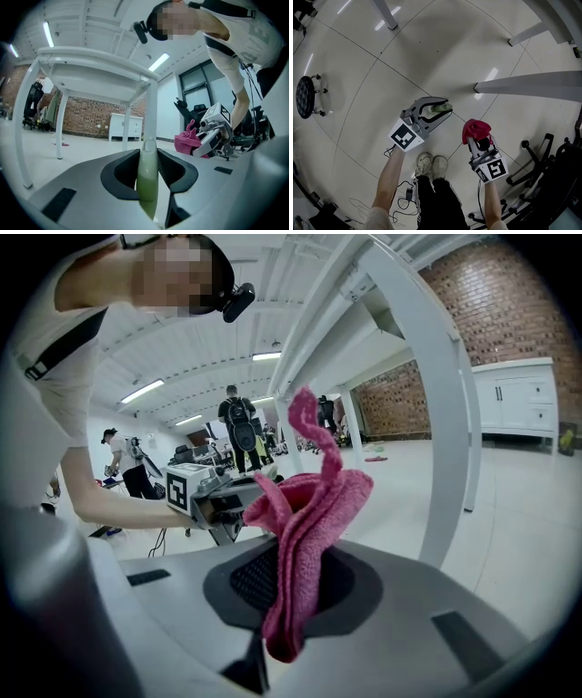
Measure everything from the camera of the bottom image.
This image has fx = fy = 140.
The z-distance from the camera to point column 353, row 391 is 7.3 ft.
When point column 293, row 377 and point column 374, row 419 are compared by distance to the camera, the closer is point column 293, row 377.
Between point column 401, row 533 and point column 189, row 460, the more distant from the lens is point column 189, row 460.
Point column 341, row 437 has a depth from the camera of 8.5 ft.
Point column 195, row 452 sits 16.1 ft from the camera.
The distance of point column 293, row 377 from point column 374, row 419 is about 8.2 ft.
